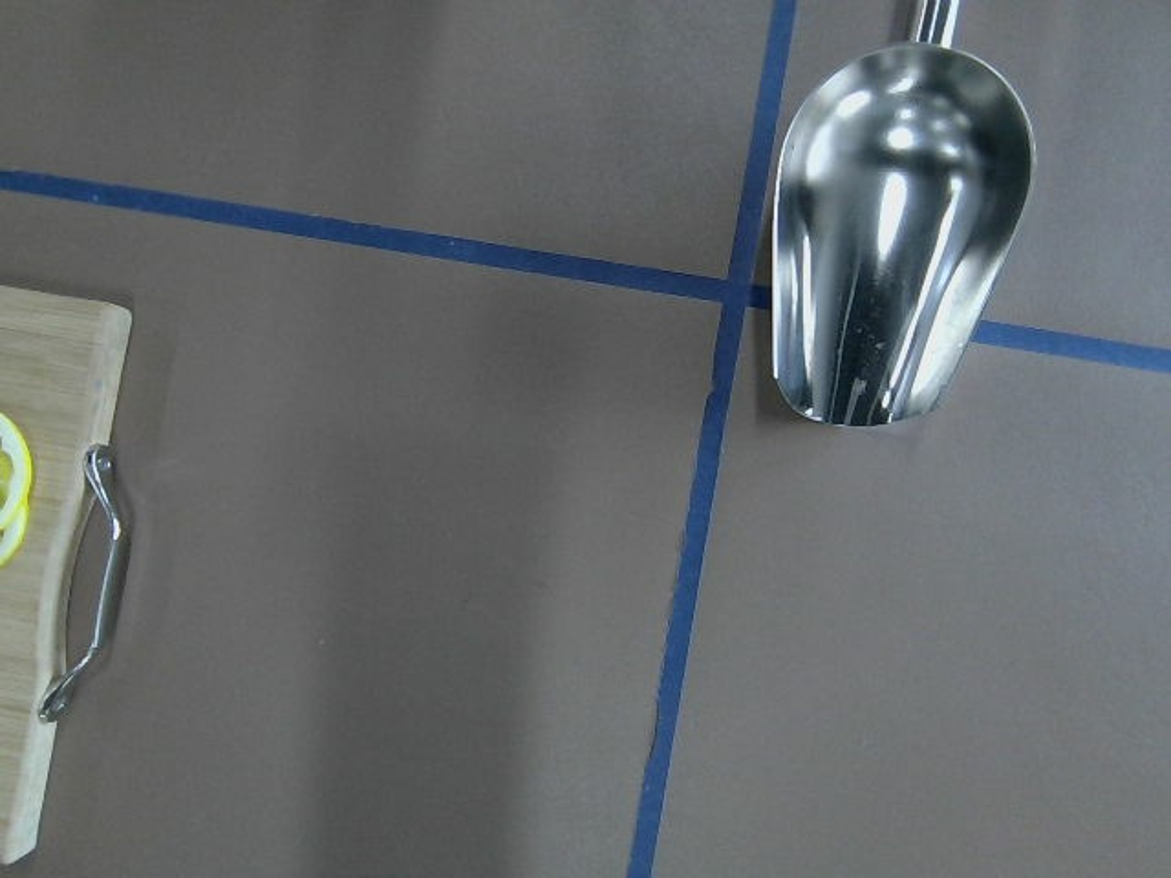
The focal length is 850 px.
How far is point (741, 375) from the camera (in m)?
0.364
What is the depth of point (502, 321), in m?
0.368
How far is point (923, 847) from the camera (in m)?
0.354
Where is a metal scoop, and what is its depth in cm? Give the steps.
Location: (895, 227)
Endpoints: (777, 174), (1007, 253)
Size in the image = √((1007 - 777)² + (253 - 174)²) = 243 px
Actual size ≈ 9.5 cm
Distance from the camera = focal length · actual size / size in the image = 850 · 9.5 / 243 = 33.2 cm
